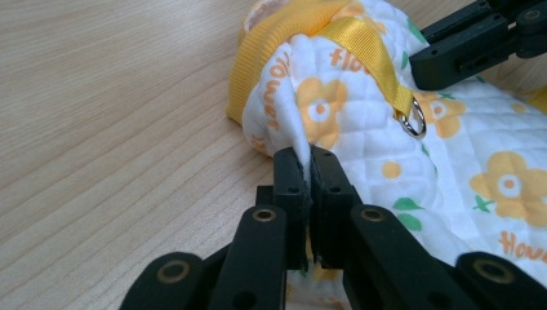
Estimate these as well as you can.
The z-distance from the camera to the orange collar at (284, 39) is 10.6 cm.
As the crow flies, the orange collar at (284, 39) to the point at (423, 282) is 9.0 cm.
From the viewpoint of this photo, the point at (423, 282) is 4.8 cm away.
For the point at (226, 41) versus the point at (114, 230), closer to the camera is the point at (114, 230).
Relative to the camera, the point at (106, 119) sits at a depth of 13.2 cm.
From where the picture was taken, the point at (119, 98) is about 13.8 cm away.
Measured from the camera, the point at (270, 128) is 9.3 cm away.
